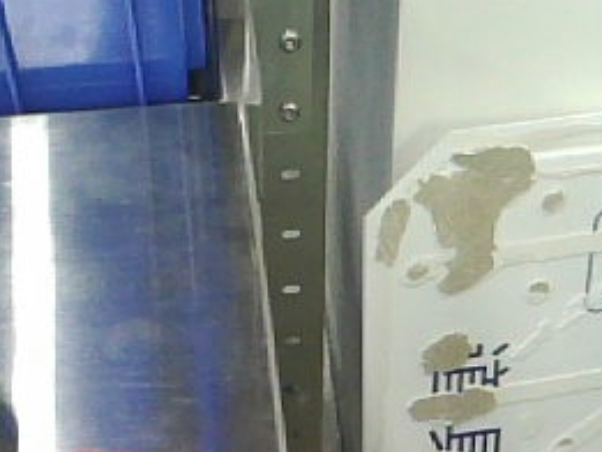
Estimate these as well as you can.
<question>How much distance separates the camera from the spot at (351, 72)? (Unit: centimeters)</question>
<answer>Roughly 91.6 centimeters.</answer>
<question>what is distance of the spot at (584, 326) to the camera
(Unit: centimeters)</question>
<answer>Roughly 95.3 centimeters.</answer>
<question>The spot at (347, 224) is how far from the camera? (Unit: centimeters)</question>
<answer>Roughly 93.6 centimeters.</answer>
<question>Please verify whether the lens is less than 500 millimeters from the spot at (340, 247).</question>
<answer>No.</answer>
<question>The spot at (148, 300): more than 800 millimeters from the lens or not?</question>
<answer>No.</answer>
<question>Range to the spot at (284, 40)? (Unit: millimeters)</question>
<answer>Roughly 740 millimeters.</answer>
